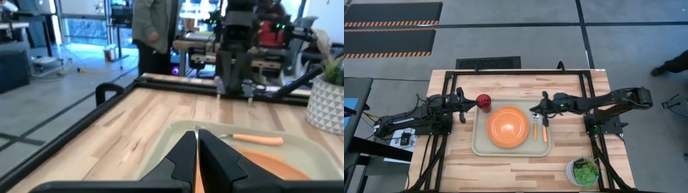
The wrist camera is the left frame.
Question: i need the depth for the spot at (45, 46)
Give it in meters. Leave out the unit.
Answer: 4.293

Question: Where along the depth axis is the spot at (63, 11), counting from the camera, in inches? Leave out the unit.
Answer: 195.3

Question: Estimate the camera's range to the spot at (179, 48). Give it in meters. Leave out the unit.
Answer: 1.994

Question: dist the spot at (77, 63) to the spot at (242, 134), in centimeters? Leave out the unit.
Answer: 442.4

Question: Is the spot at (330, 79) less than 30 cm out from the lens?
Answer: No

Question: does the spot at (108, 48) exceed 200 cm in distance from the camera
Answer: Yes

